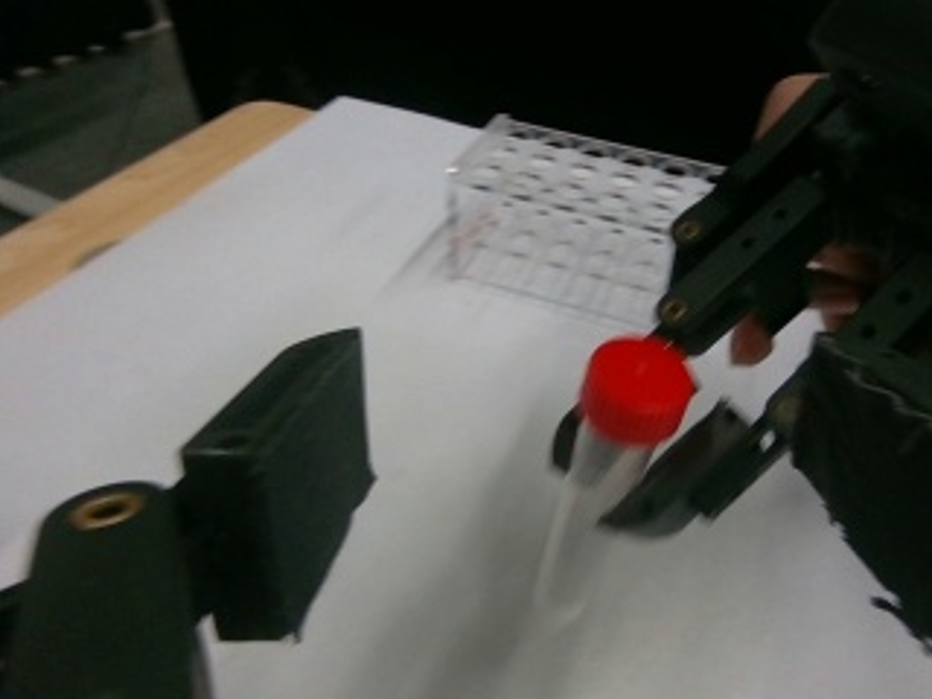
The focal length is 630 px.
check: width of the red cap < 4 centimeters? Yes
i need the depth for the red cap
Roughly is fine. 12 centimeters or so.
